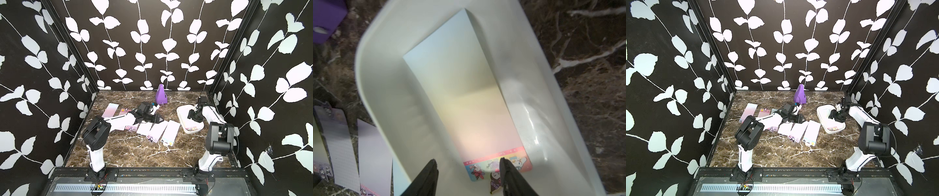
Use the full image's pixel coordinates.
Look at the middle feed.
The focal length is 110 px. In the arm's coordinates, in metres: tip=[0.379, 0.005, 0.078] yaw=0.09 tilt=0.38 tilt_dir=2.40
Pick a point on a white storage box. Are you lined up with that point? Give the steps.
White storage box: pixel (368, 87)
Where the gripper would land: (481, 129)
Offset right in the image ~ -0.114 m
Offset up in the image ~ 0.058 m
Image right, in the arm's axes = (cos(yaw), sin(yaw)) = (cos(0.09), sin(0.09)) = (0.996, 0.090)
Image up, in the arm's axes = (-sin(yaw), cos(yaw)) = (-0.090, 0.996)
Move = offset right * image right + offset up * image up = -0.114 * (0.996, 0.090) + 0.058 * (-0.090, 0.996) = (-0.119, 0.048) m
New position = tip + move = (0.379, 0.005) + (-0.119, 0.048) = (0.260, 0.053) m
Distance to move = sqrt((-0.119)**2 + 0.048**2) = 0.128 m
Lined up (within 0.02 m)? 0.128 >= 0.02, so no
